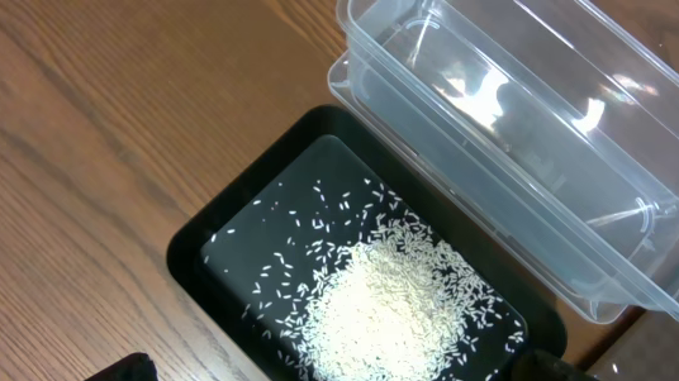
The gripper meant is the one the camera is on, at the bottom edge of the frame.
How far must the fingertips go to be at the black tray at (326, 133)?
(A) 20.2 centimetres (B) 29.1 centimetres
B
